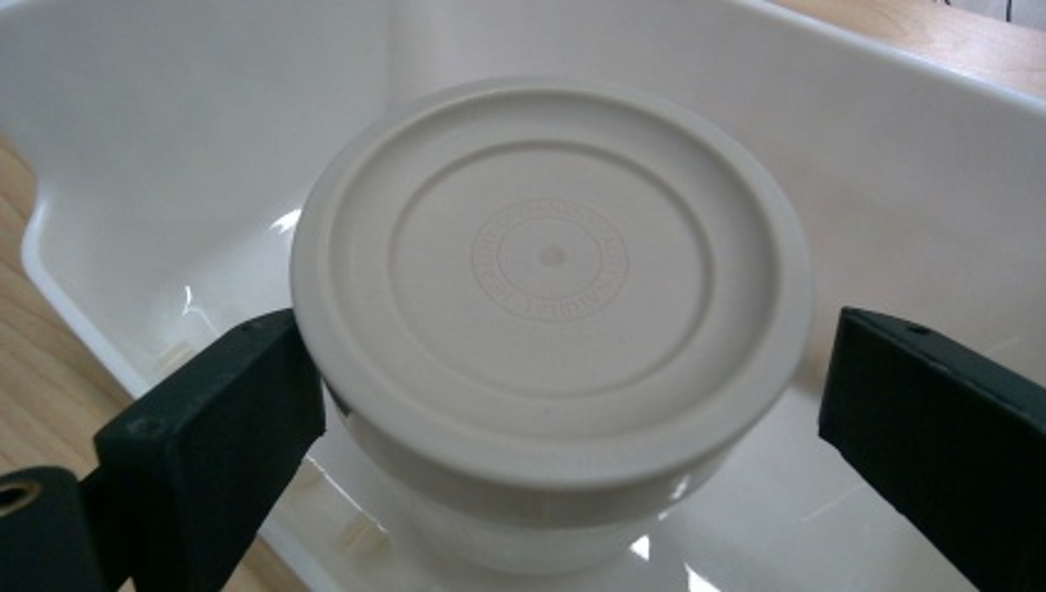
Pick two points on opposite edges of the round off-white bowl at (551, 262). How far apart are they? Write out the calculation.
True span ≈ 8.0 cm
Edges: (358, 436), (752, 155)
Apparent span = sqrt((752 - 358)^2 + (436 - 155)^2) = 484 px
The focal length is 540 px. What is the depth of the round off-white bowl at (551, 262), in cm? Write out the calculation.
Depth = focal length * true span / apparent span = 540 * 8.0 / 484 = 8.9 cm
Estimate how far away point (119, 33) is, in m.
0.136
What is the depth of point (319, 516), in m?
0.145
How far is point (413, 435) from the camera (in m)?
0.067
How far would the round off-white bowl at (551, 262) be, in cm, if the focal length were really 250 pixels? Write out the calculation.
Depth = focal length * true span / apparent span = 250 * 8.0 / 484 = 4.1 cm
